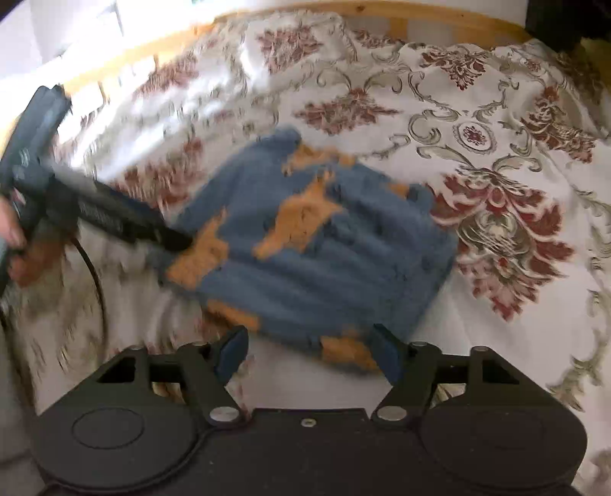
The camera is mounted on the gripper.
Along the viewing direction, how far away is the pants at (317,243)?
around 8.0 inches
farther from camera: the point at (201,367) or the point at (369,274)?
the point at (369,274)
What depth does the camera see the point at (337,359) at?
around 6.4 inches
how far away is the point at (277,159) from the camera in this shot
around 10.8 inches
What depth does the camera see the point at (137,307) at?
around 8.0 inches
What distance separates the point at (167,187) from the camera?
around 12.5 inches
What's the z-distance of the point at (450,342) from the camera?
around 6.3 inches
